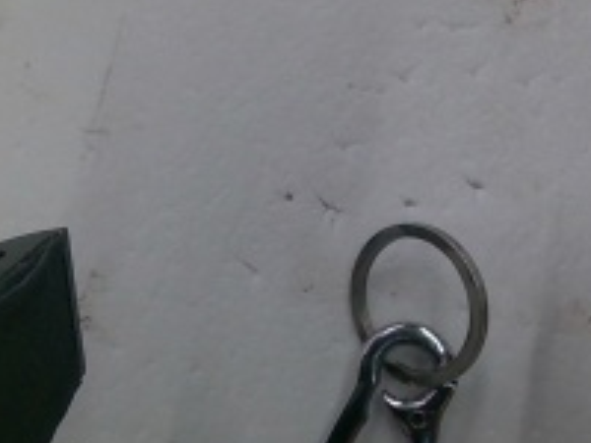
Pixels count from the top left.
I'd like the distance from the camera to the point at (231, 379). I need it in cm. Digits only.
12.7
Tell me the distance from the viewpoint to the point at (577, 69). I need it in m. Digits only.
0.133
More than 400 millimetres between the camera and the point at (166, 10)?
No.
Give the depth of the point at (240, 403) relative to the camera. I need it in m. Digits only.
0.126
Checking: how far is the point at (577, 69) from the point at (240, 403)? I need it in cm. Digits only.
9.8
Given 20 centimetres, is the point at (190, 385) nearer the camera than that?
Yes.
